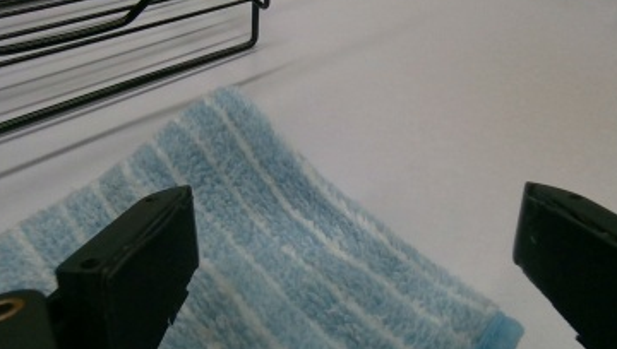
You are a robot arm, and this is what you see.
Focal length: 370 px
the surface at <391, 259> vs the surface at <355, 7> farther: the surface at <355, 7>
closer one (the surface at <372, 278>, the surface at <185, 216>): the surface at <185, 216>
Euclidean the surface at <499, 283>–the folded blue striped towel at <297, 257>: 85 mm
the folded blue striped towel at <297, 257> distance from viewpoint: 142 mm
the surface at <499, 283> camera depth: 150 mm
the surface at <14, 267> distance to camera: 134 mm
